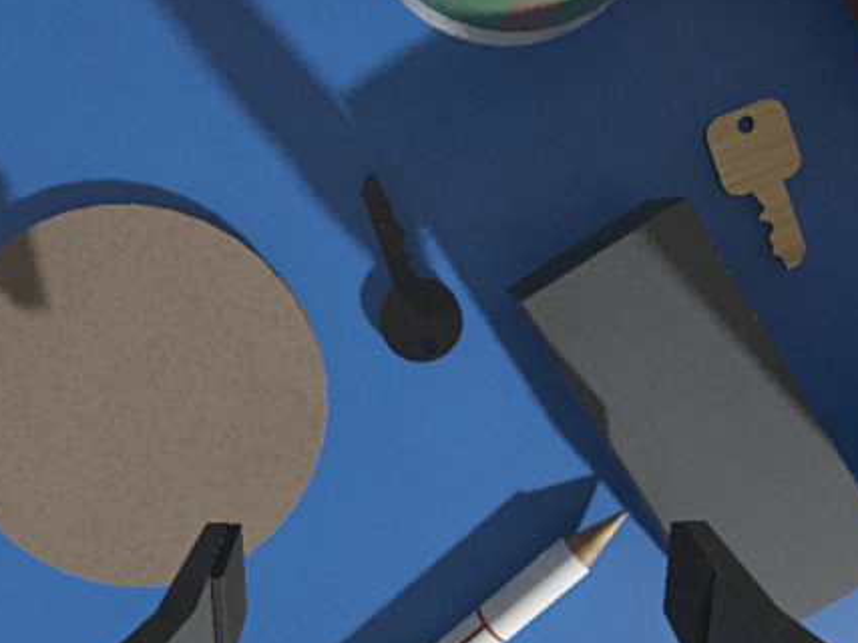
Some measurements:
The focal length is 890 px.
what sideways move puts the gripper in line with the key near (760, 169) (mm)?
71 millimetres to the right
what sideways move puts the gripper in line with the key near (410, 294) (mm)?
8 millimetres to the left
what sideways move puts the gripper in line with the coaster near (129, 390) (mm)?
75 millimetres to the left
what sideways move puts the gripper in line with the block near (702, 404) (mm)?
51 millimetres to the right
what sideways move puts the gripper in line with the point at (322, 107) (mm)?
29 millimetres to the left
what sideways move puts the gripper in line with the point at (547, 73) (mm)?
23 millimetres to the right
